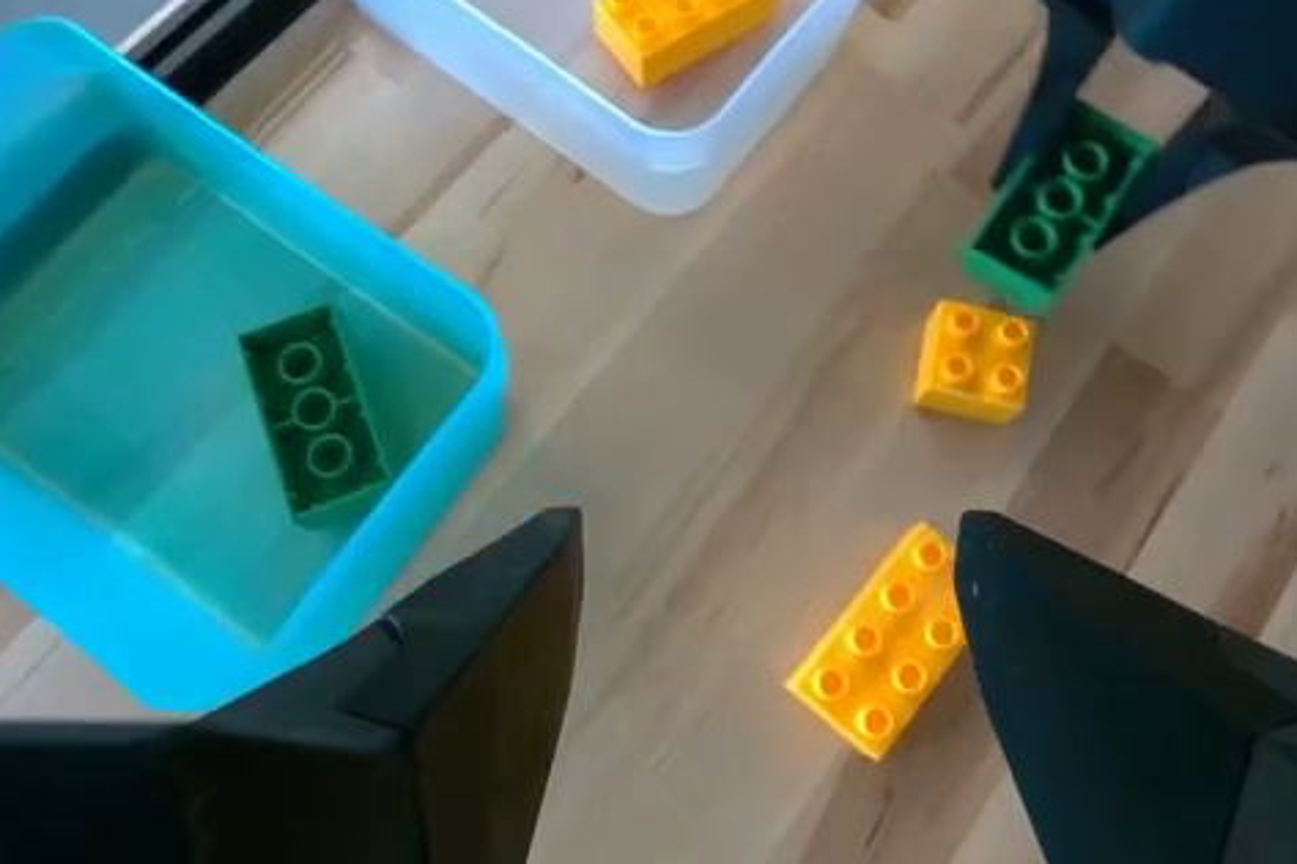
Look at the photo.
For reaching the yellow block at 977,355, does the green block at 1057,209 go up or down in the picture?
=> Down.
Is the green block at 1057,209 more than 5 centimetres in width?
=> No.
Which way, left or right, should the teal bin at 69,240 be dragged across the image to reach the yellow block at 977,355?
=> Right.
The teal bin at 69,240: which way does the green block at 1057,209 have to move to get there, right or left?
=> Left.
Does the width of the yellow block at 977,355 fall short of 8.2 centimetres?
=> Yes.
